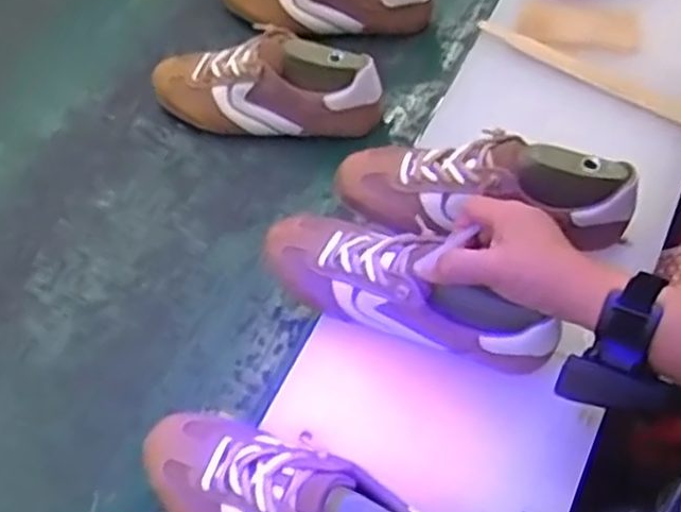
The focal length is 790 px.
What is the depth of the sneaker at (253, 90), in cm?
84.6
